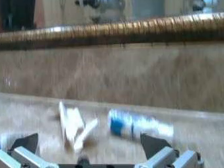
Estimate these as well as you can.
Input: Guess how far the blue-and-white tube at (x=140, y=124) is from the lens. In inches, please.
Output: The camera is 18 in from the blue-and-white tube at (x=140, y=124).
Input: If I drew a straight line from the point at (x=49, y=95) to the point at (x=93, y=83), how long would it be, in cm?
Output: It's about 17 cm.
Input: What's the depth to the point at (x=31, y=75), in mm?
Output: Somewhere near 709 mm.
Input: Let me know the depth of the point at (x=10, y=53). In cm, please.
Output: The camera is 70 cm from the point at (x=10, y=53).
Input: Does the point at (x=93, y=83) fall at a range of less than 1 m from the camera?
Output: Yes.
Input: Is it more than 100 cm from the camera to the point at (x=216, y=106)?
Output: No.
